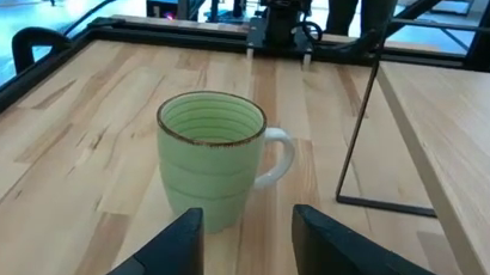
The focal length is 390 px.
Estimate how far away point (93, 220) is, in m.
0.35
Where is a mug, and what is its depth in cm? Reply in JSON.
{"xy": [212, 160], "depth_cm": 28.4}
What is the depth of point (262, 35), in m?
0.76
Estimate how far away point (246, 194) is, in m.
0.33
